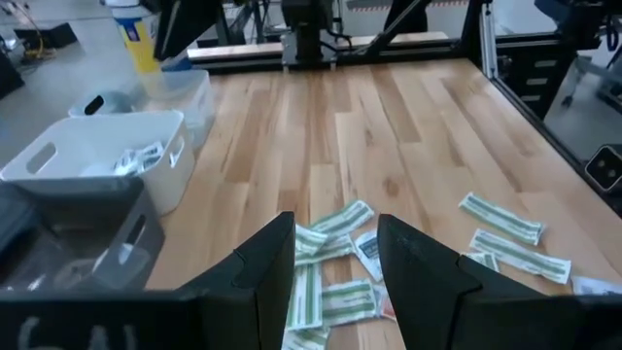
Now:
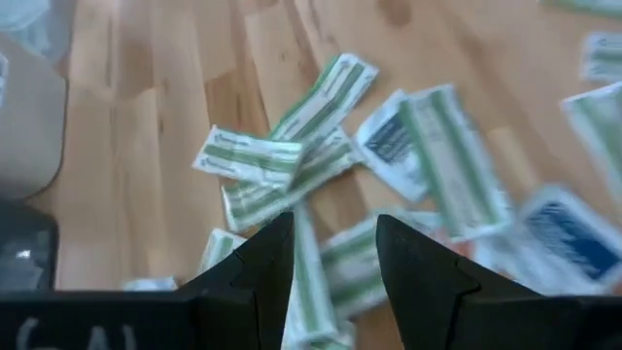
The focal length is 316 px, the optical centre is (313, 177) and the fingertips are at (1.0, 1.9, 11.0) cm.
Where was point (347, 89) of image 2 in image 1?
[356, 218]
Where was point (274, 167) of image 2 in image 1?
[308, 243]
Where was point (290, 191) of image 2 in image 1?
[314, 256]
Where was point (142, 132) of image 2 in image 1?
[234, 203]
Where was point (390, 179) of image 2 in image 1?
[367, 266]
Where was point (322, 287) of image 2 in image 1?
[319, 307]
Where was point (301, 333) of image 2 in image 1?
[302, 325]
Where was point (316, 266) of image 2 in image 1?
[318, 297]
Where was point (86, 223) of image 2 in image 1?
[183, 243]
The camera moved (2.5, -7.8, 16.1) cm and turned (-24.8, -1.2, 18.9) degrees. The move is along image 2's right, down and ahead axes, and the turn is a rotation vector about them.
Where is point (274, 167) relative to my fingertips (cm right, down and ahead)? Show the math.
Same point in image 1: (308, 243)
Lens distortion: small
Corrected for the turn = (308, 243) rotated by (24.8, 1.2, -18.9) degrees = (314, 103)
Disparity in y = 103 - 167 = -64 px
Pixels from centre = 103 - 177 = -74 px
Depth = (focal length · move down - pixels from centre · move ahead) / disparity = (316 · (-7.8) - (-74) · 16.1) / (-64) = (-2464.8 - (-1191.4)) / (-64) = -1273.4 / (-64) = 19.9 cm
Right of the camera = (x - centre x) · depth / focal length = (274 - 313) · 19.9 / 316 = -2.5 cm
Down from the camera = (y - centre y) · depth / focal length = (167 - 177) · 19.9 / 316 = -0.6 cm
Offset = (right, down, depth) - fingertips = (-2.5, -0.6, 19.9) - (1.0, 1.9, 11.0) = (-3.5, -2.5, 8.9) cm
Between the fingers? no
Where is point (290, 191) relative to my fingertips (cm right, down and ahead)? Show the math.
Same point in image 1: (314, 256)
Lens distortion: small
Corrected for the turn = (314, 256) rotated by (24.8, 1.2, -18.9) degrees = (323, 114)
Disparity in y = 114 - 191 = -77 px
Pixels from centre = 114 - 177 = -63 px
Depth = (focal length · move down - pixels from centre · move ahead) / disparity = (316 · (-7.8) - (-63) · 16.1) / (-77) = (-2464.8 - (-1014.3)) / (-77) = -1450.5 / (-77) = 18.8 cm
Right of the camera = (x - centre x) · depth / focal length = (290 - 313) · 18.8 / 316 = -1.4 cm
Down from the camera = (y - centre y) · depth / focal length = (191 - 177) · 18.8 / 316 = 0.8 cm
Offset = (right, down, depth) - fingertips = (-1.4, 0.8, 18.8) - (1.0, 1.9, 11.0) = (-2.4, -1.1, 7.8) cm
Between the fingers? no
